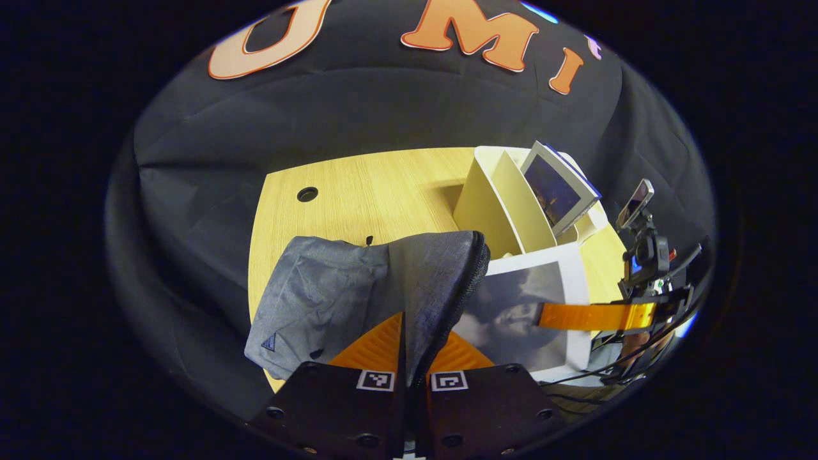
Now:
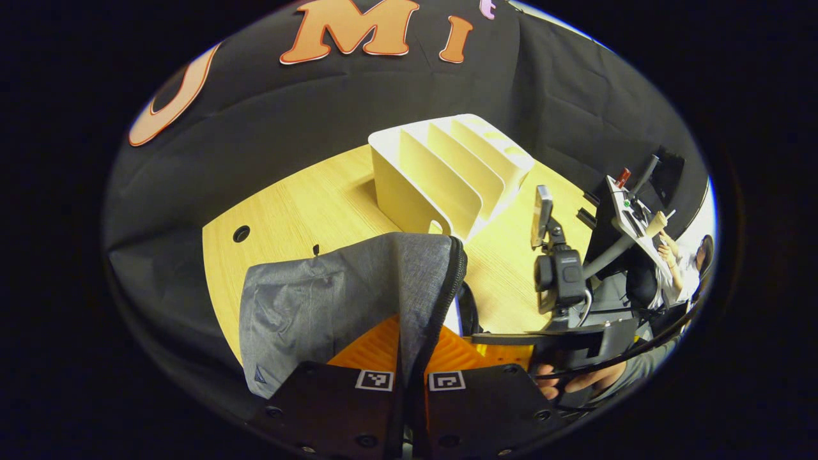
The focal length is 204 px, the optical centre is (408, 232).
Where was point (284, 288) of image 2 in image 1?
[333, 271]
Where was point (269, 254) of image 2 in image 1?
[331, 224]
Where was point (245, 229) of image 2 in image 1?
[313, 190]
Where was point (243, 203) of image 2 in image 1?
[317, 165]
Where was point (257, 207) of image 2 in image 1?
[331, 173]
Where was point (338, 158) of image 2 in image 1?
[423, 152]
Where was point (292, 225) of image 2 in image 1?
[361, 205]
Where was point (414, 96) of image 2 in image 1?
[516, 116]
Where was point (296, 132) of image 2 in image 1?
[395, 115]
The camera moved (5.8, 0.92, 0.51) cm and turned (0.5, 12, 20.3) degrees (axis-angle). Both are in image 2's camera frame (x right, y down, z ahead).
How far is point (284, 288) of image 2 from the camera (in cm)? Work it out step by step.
Same point in image 1: (333, 271)
Lens distortion: too large to triangulate
Depth by eye ≈ 30.6 cm
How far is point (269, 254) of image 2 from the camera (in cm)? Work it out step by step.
Same point in image 1: (331, 224)
Lens distortion: too large to triangulate
Depth by eye ≈ 39.8 cm
